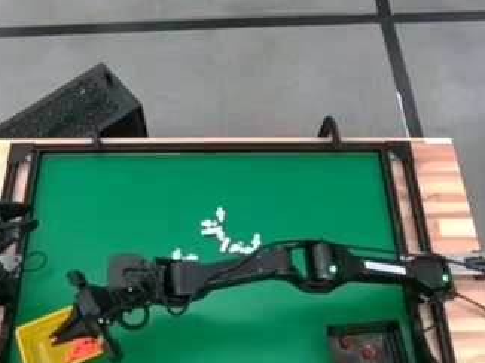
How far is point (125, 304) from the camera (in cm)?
80.9
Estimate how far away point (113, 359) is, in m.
0.77
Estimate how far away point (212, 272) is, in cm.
81.1
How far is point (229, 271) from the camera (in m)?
0.80
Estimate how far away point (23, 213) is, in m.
0.77
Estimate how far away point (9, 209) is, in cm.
75.5
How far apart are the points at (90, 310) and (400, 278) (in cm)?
55.8
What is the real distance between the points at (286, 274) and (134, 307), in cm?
26.8
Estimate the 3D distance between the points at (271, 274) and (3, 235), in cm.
42.4
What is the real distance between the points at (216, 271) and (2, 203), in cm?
36.5
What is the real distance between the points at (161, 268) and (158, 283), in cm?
2.8
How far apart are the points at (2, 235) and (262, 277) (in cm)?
41.6
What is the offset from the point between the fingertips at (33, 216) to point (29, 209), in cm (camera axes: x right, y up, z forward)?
-1.2, 1.2, 1.4
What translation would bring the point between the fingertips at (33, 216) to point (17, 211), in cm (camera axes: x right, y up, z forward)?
-3.0, 0.7, 1.1
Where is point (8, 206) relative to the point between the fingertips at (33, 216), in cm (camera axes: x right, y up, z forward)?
-4.1, 1.7, 0.1
